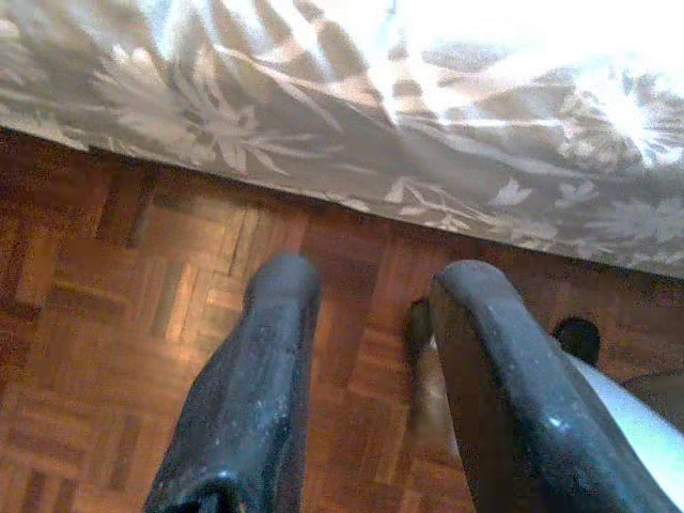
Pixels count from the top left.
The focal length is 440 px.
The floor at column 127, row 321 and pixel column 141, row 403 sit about 0.137 m from each other.
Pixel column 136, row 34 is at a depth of 0.280 m.
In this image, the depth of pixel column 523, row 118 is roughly 0.267 m.
